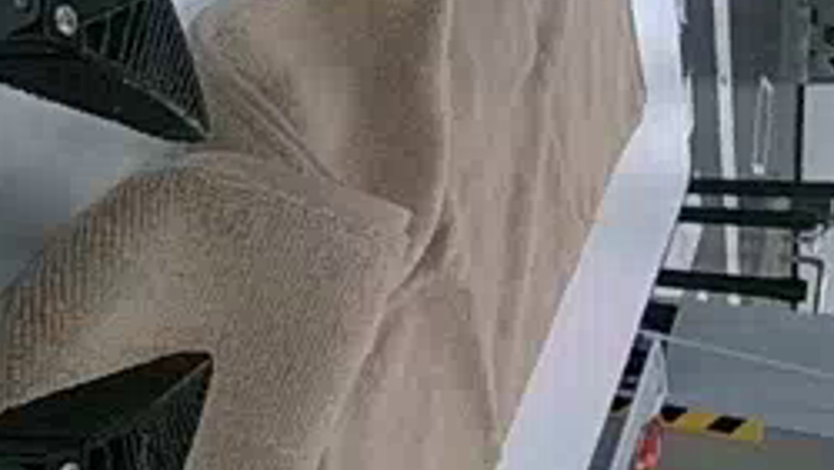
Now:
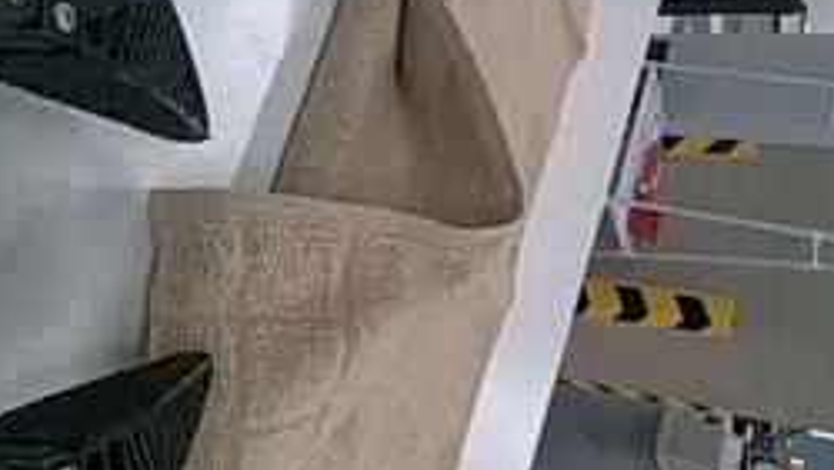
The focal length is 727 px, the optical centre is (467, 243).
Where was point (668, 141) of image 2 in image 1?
[670, 413]
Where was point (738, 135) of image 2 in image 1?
[744, 414]
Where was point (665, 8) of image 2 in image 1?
[664, 280]
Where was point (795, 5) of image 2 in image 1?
[801, 292]
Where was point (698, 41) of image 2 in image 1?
[705, 309]
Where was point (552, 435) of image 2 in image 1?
out of view
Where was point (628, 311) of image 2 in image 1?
out of view
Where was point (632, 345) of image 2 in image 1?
out of view
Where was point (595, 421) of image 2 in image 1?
out of view
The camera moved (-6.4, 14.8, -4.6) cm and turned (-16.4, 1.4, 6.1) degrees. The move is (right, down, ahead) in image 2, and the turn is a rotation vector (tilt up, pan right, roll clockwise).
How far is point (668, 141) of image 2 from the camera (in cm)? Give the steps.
Match in image 1: (670, 413)
Lens distortion: small
Without the rotation = (670, 413) rotated by (16.4, -1.4, -6.1) degrees = (652, 181)
Shift in y = 181 - 141 = 40 px
Pixels from centre = 181 - 243 = -62 px
Depth = (focal length * move down - pixels from centre * move ahead) / shift = (727 * 14.8 - (-62) * (-4.6)) / 40 = (10759.6 - 285.2) / 40 = 10474.4 / 40 = 261.9 cm
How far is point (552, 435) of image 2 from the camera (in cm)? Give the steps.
Match in image 1: out of view, so can't triangulate
Depth ≈ 348.6 cm
